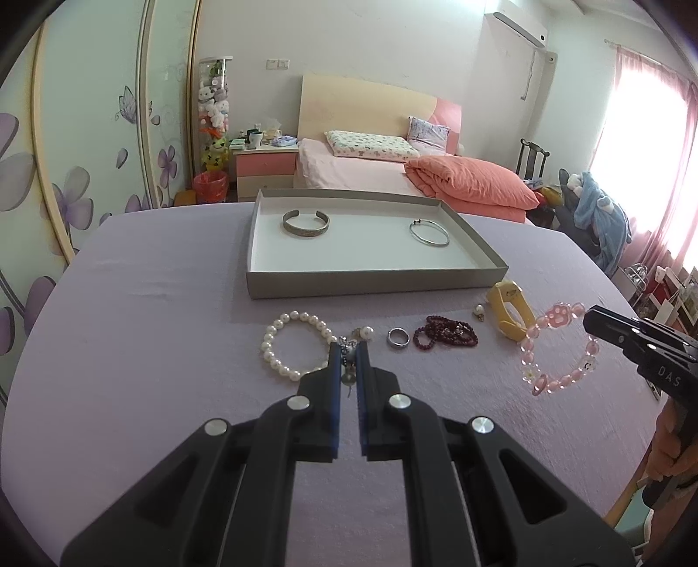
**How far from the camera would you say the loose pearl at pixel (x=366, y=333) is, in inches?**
From the lens, the loose pearl at pixel (x=366, y=333) is about 9.6 in away.

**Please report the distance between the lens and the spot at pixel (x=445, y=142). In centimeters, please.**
From the viewpoint of this photo, the spot at pixel (x=445, y=142) is 207.0 cm away.

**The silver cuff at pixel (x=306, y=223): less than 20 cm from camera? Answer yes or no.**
No

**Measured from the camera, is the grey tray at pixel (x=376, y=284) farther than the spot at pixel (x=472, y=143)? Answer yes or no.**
No

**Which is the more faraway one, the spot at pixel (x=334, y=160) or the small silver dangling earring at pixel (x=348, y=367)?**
Between the spot at pixel (x=334, y=160) and the small silver dangling earring at pixel (x=348, y=367), the one lying at greater depth is the spot at pixel (x=334, y=160).

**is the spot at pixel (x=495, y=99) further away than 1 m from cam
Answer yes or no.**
Yes

